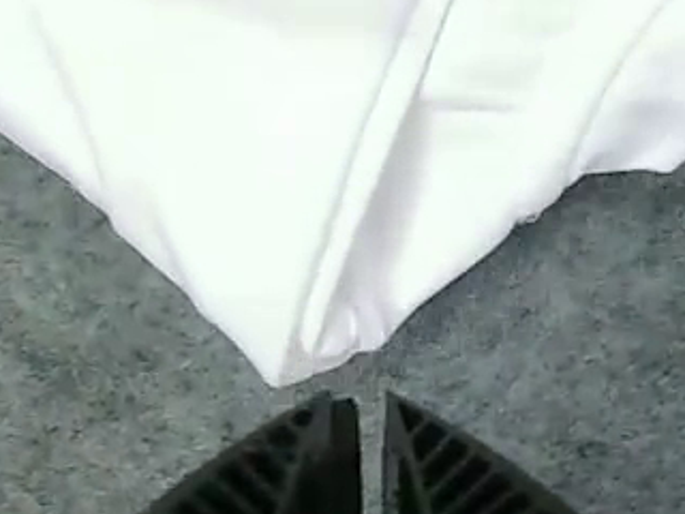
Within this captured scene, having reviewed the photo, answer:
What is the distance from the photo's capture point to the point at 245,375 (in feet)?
0.651

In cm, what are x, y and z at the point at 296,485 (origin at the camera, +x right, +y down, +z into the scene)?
(-0.5, 2.6, 11.2)

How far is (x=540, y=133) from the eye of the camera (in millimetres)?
168

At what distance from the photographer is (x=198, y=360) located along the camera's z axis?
7.82 inches

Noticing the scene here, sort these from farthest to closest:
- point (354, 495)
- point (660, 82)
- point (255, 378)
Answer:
point (255, 378) > point (660, 82) > point (354, 495)

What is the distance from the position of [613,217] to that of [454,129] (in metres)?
0.036

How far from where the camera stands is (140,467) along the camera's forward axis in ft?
0.691

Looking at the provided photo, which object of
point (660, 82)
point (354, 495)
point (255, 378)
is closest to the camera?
point (354, 495)

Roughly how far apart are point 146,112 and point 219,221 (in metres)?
0.023

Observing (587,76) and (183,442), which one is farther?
(183,442)

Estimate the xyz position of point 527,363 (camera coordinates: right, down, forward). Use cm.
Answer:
(3.7, 2.1, 19.4)

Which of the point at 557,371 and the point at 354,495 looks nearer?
the point at 354,495

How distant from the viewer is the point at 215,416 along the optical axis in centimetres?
20.3

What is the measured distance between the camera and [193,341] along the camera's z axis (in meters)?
0.197

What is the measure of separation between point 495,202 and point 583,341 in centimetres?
3.9

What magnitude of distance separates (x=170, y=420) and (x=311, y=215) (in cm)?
6.3

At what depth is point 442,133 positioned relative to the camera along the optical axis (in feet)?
0.562

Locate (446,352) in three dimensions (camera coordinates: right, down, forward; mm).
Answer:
(21, 19, 194)

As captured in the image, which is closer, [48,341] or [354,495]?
[354,495]

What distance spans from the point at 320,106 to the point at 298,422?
0.063m

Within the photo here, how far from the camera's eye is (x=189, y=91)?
173 millimetres

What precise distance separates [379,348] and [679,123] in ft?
0.236

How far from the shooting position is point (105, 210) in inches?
7.20
